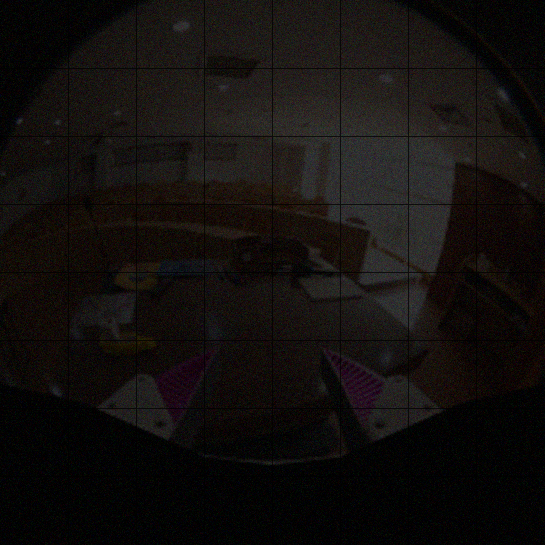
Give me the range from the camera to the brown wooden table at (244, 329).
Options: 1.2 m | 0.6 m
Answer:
0.6 m
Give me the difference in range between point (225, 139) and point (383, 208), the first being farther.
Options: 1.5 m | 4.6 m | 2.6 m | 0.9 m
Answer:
0.9 m
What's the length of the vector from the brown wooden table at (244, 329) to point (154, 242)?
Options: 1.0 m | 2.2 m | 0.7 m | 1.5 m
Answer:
2.2 m
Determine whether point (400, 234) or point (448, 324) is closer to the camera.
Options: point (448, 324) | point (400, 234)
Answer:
point (448, 324)
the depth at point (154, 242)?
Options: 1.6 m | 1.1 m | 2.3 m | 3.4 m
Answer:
2.3 m
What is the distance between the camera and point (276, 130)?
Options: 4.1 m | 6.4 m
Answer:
4.1 m
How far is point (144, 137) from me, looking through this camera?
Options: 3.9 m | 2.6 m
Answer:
3.9 m
